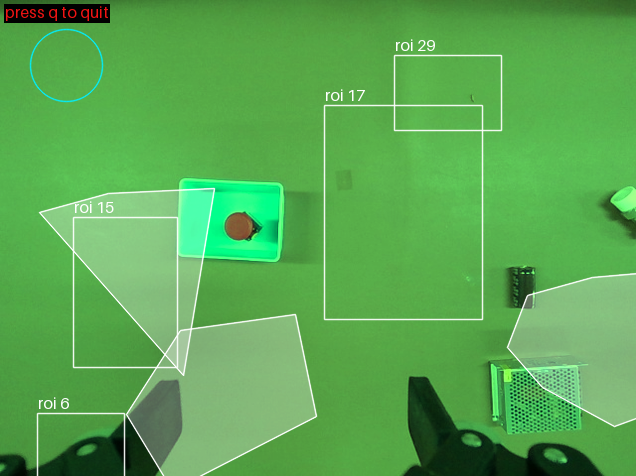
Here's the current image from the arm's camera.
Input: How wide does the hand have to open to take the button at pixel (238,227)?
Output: 1.7 inches
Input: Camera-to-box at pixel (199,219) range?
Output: 22.7 inches
